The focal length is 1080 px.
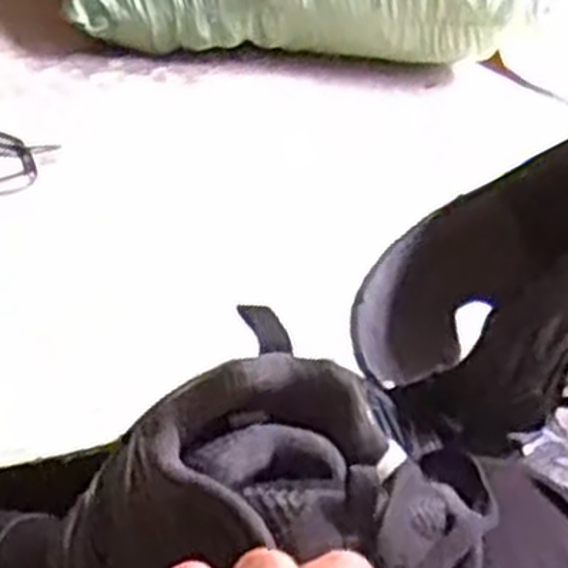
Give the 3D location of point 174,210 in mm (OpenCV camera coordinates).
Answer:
(-139, -94, 1377)

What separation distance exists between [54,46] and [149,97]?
21.4cm

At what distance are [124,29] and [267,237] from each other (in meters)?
0.556

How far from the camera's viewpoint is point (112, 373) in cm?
117.3

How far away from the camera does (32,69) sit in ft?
5.606

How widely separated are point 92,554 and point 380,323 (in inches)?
12.67

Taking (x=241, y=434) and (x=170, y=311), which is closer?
(x=241, y=434)

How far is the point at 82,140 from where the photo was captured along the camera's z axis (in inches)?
61.02

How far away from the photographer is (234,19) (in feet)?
5.580

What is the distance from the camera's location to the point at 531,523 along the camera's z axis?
1.484 ft

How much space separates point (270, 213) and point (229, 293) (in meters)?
0.171

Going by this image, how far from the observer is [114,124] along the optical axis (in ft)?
5.227

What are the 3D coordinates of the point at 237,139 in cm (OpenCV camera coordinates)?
(-6.7, -20.9, 155.1)

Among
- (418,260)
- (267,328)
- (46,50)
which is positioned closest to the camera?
(267,328)

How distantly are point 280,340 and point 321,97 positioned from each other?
53.33 inches

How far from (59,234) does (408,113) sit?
0.645 m

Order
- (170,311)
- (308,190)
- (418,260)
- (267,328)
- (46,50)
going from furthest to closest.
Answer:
(46,50) > (308,190) > (170,311) > (418,260) > (267,328)

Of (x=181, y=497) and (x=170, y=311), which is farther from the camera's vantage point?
(x=170, y=311)

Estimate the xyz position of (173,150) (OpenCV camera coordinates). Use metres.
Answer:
(-0.158, -0.190, 1.536)

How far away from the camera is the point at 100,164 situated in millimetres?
1479

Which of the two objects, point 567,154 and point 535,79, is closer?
point 567,154

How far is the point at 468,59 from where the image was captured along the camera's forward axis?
6.242 ft

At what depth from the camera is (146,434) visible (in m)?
0.389
